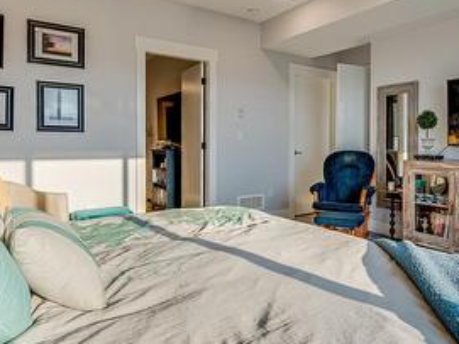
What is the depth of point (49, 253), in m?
0.964
